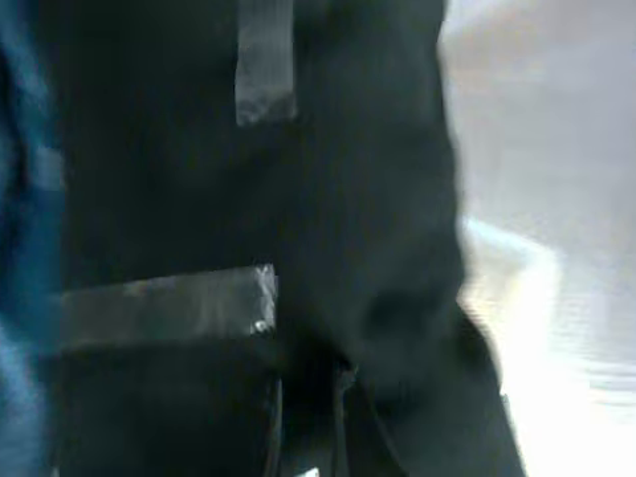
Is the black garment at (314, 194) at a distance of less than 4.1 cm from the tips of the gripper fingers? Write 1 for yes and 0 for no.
0

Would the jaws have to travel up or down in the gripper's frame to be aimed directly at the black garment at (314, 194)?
up

